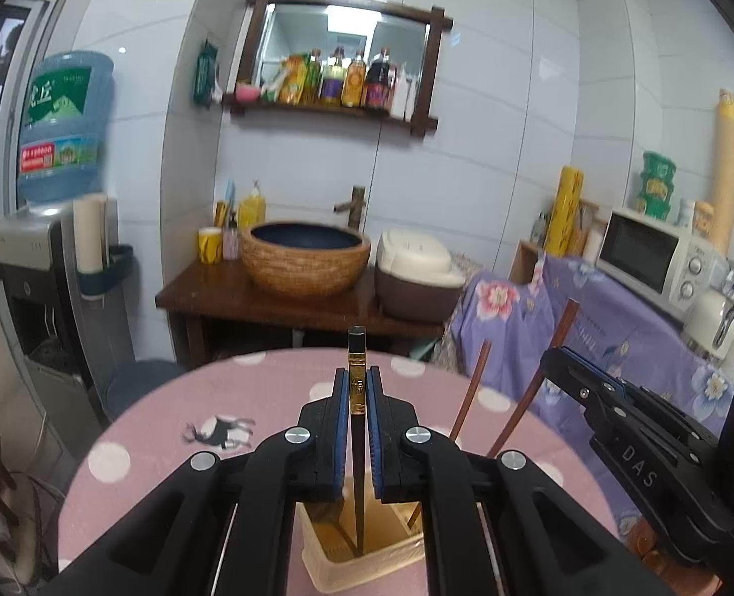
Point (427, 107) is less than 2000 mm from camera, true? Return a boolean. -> True
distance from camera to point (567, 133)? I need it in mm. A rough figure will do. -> Relative to the camera, point (567, 133) sits at a depth of 1031 mm.
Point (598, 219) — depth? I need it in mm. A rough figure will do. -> The estimated depth of point (598, 219) from the camera is 881 mm.
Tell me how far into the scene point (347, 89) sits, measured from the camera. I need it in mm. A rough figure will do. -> Looking through the camera, point (347, 89) is about 848 mm away.
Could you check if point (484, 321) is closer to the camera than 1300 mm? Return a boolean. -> True
